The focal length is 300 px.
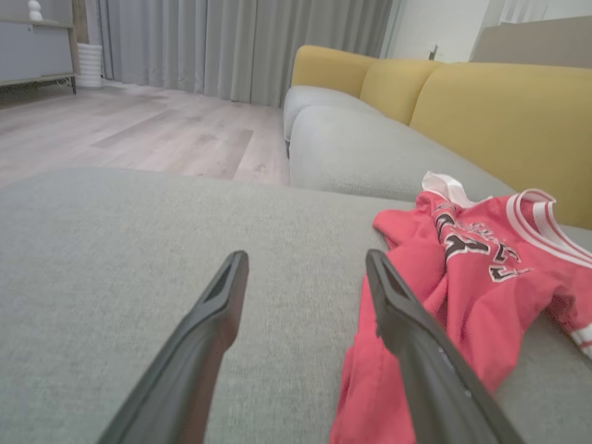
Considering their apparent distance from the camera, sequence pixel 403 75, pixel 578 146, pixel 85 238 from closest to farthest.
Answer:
pixel 85 238 < pixel 578 146 < pixel 403 75

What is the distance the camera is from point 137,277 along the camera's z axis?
22.5 centimetres

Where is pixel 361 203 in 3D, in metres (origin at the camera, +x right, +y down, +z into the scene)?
(0.092, -0.026, 0.421)

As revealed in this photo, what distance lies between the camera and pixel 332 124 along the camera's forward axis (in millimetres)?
1044

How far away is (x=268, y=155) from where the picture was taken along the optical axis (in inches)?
71.60

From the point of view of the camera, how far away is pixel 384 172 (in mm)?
687

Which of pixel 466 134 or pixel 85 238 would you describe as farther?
pixel 466 134

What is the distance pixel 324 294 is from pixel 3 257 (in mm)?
246

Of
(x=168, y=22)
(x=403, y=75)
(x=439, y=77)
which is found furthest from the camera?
(x=168, y=22)

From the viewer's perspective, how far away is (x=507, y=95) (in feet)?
3.065

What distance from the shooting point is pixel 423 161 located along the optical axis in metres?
0.778

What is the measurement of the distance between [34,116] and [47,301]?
2.182 metres

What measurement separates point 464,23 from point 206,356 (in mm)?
2309

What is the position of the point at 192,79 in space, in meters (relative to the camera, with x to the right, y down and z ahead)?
(-1.109, -1.537, 3.328)

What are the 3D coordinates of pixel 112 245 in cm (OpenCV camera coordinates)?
(-15.3, 2.0, 25.4)

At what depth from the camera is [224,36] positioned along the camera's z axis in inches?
123.63

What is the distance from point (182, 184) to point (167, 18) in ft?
11.537

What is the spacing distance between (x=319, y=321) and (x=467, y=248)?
0.157 meters

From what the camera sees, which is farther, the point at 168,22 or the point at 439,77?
the point at 168,22

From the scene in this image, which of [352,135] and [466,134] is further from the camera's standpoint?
[466,134]

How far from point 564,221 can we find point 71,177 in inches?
37.95

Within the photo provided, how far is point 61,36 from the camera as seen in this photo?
2.130m

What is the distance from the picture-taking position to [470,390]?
2.32 inches
